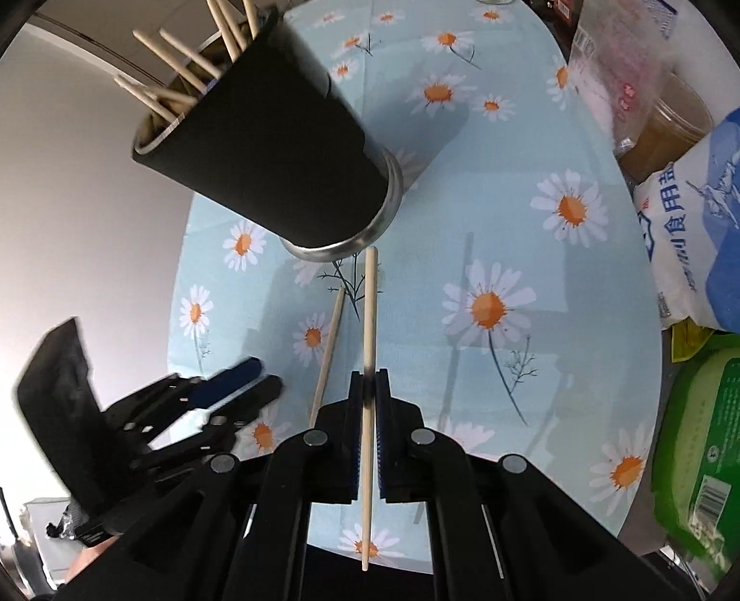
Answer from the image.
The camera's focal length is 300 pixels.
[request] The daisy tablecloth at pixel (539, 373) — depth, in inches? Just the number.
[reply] 6.4
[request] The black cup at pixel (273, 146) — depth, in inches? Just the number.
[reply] 4.7
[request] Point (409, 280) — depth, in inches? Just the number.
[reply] 8.2
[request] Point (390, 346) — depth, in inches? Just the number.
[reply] 8.1
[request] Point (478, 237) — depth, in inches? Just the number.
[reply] 7.6
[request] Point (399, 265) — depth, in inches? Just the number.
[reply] 8.4
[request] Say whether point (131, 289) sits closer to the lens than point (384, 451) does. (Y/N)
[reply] N
